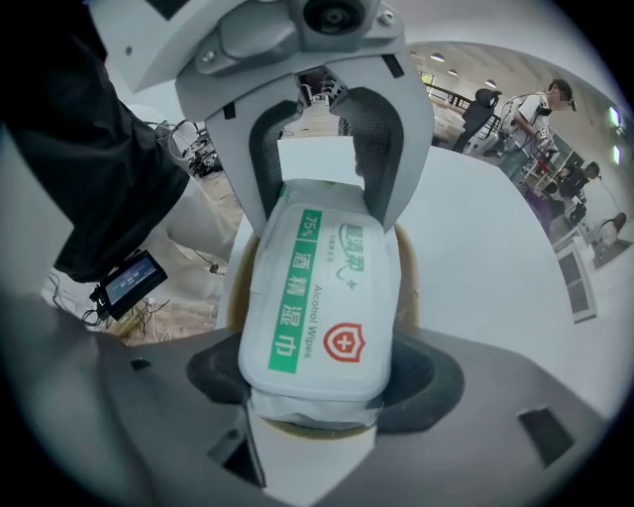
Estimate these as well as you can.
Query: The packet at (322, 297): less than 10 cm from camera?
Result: yes
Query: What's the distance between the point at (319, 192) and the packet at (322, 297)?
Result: Around 75 mm.
